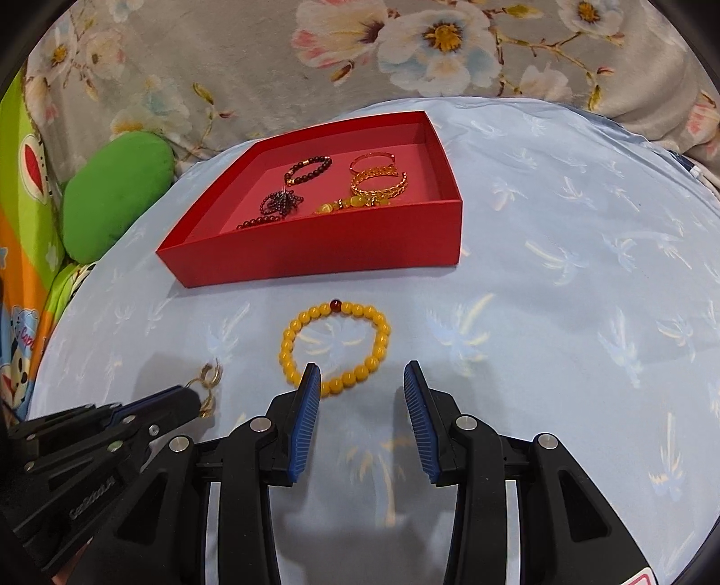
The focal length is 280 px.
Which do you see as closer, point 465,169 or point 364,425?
point 364,425

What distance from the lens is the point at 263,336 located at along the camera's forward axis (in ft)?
0.576

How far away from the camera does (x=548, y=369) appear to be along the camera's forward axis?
121 millimetres

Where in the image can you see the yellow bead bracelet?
(335, 346)

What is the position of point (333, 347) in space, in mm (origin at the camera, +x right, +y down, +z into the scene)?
(-17, 26, 160)

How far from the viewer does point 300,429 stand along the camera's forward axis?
8.2 cm

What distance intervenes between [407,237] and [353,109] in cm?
45.6

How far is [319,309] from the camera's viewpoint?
0.172 metres

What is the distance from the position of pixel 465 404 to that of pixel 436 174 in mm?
209

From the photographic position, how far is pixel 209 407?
147 mm

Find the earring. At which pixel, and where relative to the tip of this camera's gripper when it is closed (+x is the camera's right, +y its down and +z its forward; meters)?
(206,407), offset (-0.097, 0.028, 0.016)

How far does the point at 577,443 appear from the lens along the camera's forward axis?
93mm

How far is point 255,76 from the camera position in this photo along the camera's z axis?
0.372m

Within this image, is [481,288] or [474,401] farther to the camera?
[481,288]

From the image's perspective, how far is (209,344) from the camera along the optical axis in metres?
0.182

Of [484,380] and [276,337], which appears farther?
[276,337]

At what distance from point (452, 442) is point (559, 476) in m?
0.036

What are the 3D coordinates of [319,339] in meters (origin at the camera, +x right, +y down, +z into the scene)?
(-0.025, 0.022, 0.165)

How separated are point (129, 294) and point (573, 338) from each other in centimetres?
42.6

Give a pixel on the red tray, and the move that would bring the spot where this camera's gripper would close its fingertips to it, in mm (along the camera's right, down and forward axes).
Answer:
(315, 256), offset (-32, -67, 52)
